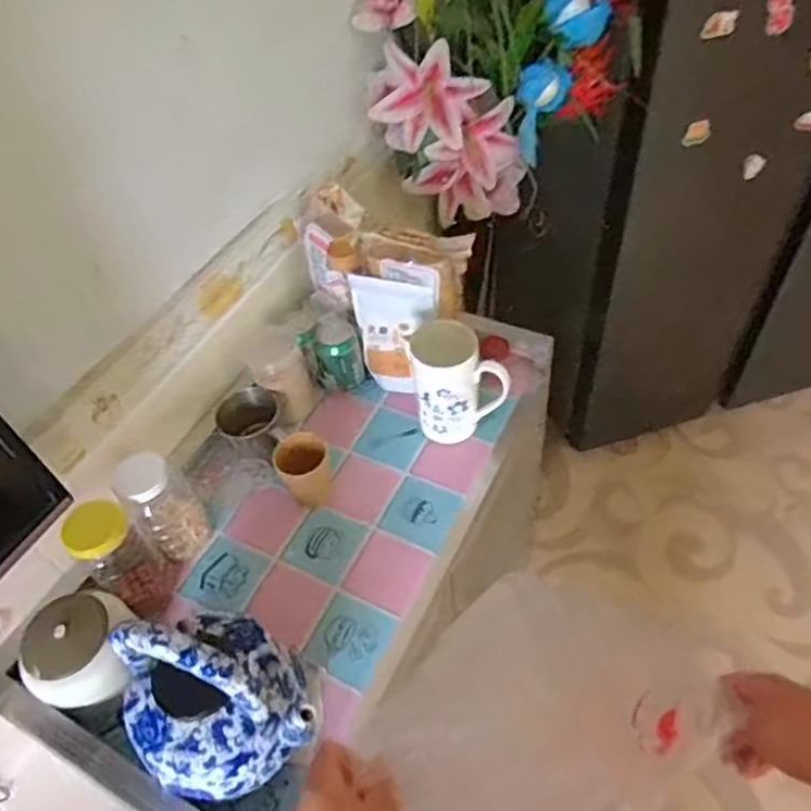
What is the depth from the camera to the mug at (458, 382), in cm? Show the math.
Edge pixels: (450, 318), (450, 445)
Actual size parallel to the image plane ≈ 18.0 cm
Size in pixels = 445 − 318 = 127 px
Focal length ≈ 640 px
Depth = focal length × actual size ÷ size in pixels = 640 × 18.0 ÷ 127 = 90.7 cm
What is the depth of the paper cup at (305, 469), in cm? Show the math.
Edge pixels: (303, 431), (303, 505)
Actual size parallel to the image plane ≈ 10.3 cm
Size in pixels = 505 − 431 = 74 px
Depth = focal length × actual size ÷ size in pixels = 640 × 10.3 ÷ 74 = 89.1 cm
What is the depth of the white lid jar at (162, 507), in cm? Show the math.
Edge pixels: (121, 461), (205, 548)
Actual size parallel to the image plane ≈ 15.5 cm
Size in pixels = √((205 − 121)² + (548 − 461)²) = 121 px
Depth = focal length × actual size ÷ size in pixels = 640 × 15.5 ÷ 121 = 82.0 cm
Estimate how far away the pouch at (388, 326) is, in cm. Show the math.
Edge pixels: (392, 279), (392, 392)
Actual size parallel to the image plane ≈ 17.4 cm
Size in pixels = 392 − 279 = 113 px
Depth = focal length × actual size ÷ size in pixels = 640 × 17.4 ÷ 113 = 98.5 cm
